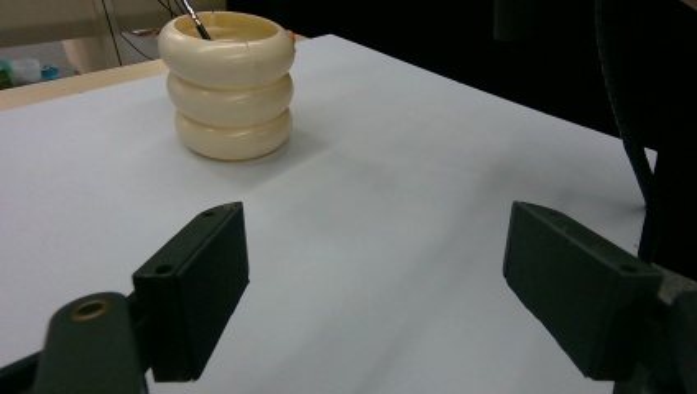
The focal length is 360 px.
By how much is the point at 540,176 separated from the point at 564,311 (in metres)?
0.31

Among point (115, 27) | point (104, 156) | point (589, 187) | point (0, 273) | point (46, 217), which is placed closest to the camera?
point (0, 273)

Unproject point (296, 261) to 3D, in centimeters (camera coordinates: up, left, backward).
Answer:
(-4.3, 3.4, -23.7)

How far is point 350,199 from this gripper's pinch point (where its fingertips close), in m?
0.18

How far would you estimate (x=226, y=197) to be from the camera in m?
0.28

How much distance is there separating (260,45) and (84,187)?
16.8 cm

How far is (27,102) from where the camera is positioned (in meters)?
0.37

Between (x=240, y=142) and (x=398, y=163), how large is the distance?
0.15 m

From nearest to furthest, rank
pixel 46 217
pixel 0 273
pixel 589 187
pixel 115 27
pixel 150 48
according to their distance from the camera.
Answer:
pixel 0 273, pixel 46 217, pixel 589 187, pixel 115 27, pixel 150 48

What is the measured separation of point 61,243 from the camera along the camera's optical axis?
0.730ft

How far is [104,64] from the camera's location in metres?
1.46

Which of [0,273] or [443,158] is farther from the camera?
[443,158]

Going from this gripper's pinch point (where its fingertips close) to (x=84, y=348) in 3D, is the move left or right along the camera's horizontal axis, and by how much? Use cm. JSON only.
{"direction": "left", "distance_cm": 4.8}

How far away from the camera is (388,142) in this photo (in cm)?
37.1

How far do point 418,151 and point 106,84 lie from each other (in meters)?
0.38

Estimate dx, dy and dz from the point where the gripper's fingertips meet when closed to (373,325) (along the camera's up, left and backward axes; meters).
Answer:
(-0.068, -0.005, -0.095)

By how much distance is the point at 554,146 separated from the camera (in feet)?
1.32

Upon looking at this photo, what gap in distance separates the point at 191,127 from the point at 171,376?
258 mm

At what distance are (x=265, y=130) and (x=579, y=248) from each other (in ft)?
0.87

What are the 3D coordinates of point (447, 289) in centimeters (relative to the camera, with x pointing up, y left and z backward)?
(-6.1, -6.6, -23.5)

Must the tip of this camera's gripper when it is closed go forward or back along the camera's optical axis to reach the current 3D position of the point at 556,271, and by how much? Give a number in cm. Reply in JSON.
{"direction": "back", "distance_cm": 3.2}

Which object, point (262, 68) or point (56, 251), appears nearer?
point (56, 251)

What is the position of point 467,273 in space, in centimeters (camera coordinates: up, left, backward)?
(-5.3, -8.3, -24.9)

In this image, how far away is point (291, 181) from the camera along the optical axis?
0.30 m

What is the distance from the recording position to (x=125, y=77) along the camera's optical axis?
0.45m

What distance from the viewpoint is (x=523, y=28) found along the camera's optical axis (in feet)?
0.72

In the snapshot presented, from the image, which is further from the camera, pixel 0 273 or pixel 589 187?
pixel 589 187
